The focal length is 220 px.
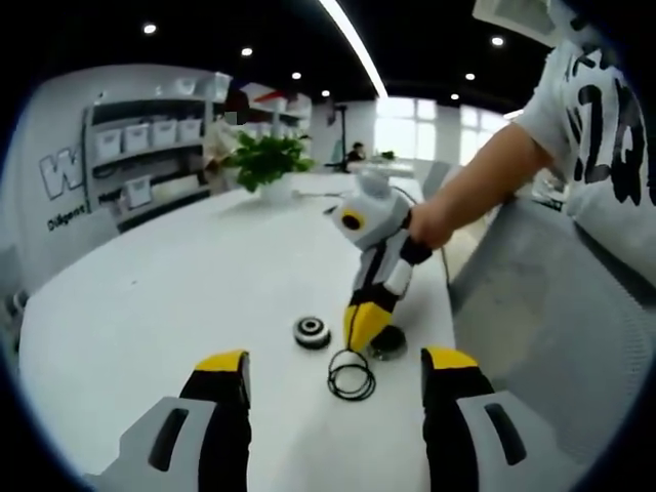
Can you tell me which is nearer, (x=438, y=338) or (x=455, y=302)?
(x=438, y=338)

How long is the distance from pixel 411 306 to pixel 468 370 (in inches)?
8.94

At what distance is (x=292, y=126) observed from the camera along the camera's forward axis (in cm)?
374.3

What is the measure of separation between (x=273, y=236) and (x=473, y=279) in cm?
45.8

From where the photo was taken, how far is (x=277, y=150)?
736 millimetres

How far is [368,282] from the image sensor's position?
0.792 ft

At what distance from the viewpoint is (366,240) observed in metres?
0.257

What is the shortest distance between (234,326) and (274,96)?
4330 millimetres

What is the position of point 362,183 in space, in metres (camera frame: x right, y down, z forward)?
(0.032, -0.075, 0.231)

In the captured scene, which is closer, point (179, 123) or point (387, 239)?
point (387, 239)

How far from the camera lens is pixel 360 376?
19.6 cm

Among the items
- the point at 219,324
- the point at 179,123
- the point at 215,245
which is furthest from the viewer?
the point at 179,123

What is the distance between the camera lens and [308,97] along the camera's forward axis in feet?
13.254

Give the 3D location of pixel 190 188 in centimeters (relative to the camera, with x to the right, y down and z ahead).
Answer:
(-169.5, -76.1, 211.5)

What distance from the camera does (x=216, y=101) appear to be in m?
1.827

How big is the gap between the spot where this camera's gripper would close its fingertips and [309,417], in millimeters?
100

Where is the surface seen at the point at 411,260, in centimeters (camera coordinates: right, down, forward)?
(8.1, 0.9, 21.4)

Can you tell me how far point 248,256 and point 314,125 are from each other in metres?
5.296

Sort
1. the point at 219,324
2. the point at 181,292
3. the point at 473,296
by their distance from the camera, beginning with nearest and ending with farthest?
the point at 219,324
the point at 473,296
the point at 181,292

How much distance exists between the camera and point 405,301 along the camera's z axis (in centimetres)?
30.5

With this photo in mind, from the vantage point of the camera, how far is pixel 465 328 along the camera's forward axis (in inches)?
10.57

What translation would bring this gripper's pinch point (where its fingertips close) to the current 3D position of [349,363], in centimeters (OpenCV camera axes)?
(1.4, 6.1, 9.7)

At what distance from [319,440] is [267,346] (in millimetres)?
126

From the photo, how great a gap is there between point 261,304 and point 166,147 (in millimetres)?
2182

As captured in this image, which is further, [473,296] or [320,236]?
[320,236]

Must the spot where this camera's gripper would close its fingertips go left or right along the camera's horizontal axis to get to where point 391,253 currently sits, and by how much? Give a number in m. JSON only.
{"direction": "right", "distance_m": 0.057}

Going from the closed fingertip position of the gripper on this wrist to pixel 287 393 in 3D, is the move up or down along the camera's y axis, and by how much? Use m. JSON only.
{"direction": "down", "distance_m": 0.078}
